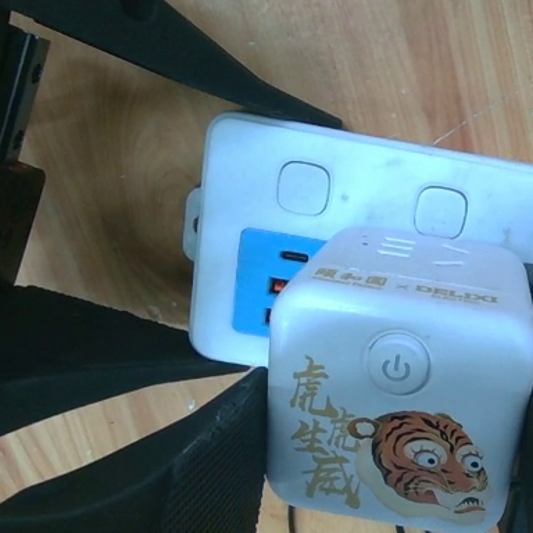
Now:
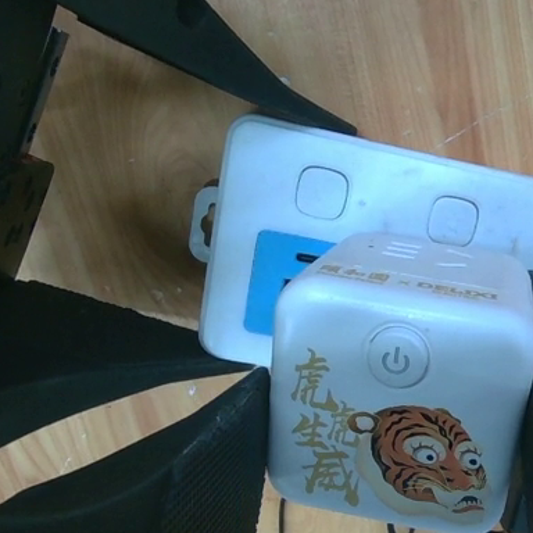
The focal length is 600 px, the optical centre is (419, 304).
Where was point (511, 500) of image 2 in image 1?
on the gripper
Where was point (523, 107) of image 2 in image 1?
[514, 103]
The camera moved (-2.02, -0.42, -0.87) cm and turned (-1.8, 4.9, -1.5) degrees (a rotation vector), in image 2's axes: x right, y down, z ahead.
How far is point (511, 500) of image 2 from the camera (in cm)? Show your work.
Match in image 1: it moves with the camera, so can't triangulate
Estimated depth ≈ 14.8 cm
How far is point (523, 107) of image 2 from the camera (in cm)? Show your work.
Match in image 1: (514, 103)
Lens distortion: small
Corrected for the turn = (514, 103) rotated by (1.8, -4.9, 1.5) degrees = (468, 86)
Disparity in x = 468 - 523 = -55 px
Pixels from centre = 468 - 419 = 49 px
Depth = (focal length * move right - pixels from centre * move ahead) / disparity = (600 * (-2.02) - 49 * (-0.87)) / (-55) = (-1212 - (-42.63)) / (-55) = -1169.37 / (-55) = 21.3 cm
